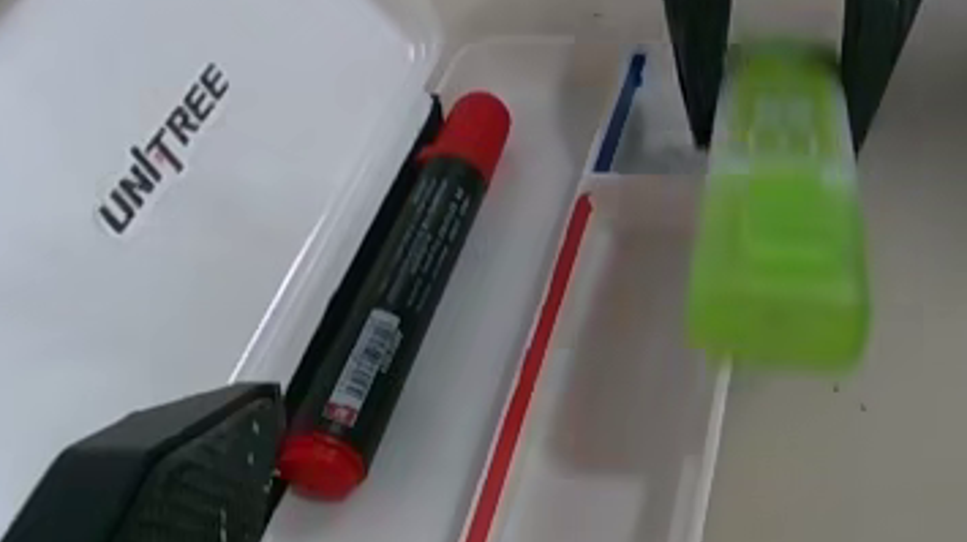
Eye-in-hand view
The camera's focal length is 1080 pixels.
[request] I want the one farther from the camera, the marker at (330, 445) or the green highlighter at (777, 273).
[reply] the marker
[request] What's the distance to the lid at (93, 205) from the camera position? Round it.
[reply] about 21 cm
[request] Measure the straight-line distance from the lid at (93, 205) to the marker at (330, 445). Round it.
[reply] about 7 cm
